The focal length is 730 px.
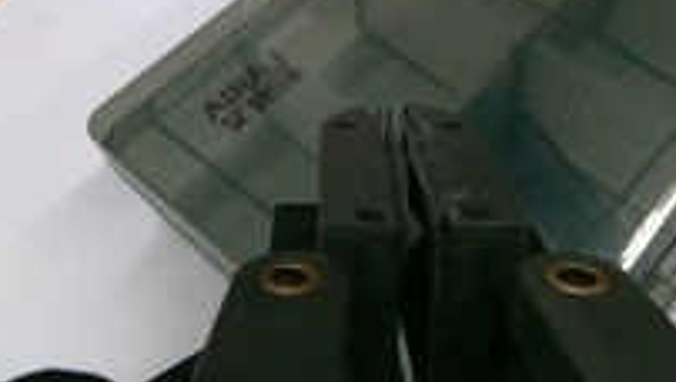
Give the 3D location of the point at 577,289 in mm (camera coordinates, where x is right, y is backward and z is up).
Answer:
(24, -73, -10)

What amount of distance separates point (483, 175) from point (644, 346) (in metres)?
0.031

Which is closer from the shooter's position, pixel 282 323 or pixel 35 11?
pixel 282 323

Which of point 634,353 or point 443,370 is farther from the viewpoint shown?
point 443,370

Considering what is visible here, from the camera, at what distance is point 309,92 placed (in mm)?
196

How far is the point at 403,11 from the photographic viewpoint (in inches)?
8.38

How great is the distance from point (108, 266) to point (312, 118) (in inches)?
3.19

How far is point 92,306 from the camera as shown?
215mm

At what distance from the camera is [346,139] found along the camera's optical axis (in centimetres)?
10.1

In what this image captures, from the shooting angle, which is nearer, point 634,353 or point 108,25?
point 634,353

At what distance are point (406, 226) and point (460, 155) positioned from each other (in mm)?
13

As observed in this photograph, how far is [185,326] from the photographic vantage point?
20.9 cm

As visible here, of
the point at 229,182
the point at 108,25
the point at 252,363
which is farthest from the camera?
the point at 108,25

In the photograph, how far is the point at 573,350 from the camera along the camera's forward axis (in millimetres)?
65

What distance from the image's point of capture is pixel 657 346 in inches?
2.55

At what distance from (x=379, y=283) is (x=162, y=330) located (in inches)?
5.56

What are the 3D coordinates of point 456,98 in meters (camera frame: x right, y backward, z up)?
(0.032, -0.193, 0.025)

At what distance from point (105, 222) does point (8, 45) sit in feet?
0.304

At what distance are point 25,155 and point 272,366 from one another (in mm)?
210

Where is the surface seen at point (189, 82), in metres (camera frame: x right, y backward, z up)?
(-0.041, -0.200, 0.030)

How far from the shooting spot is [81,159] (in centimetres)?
24.2

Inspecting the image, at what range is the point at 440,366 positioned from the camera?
0.086m

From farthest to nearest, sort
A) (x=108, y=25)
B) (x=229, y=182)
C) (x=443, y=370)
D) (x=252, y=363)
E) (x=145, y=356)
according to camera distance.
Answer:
(x=108, y=25), (x=145, y=356), (x=229, y=182), (x=443, y=370), (x=252, y=363)
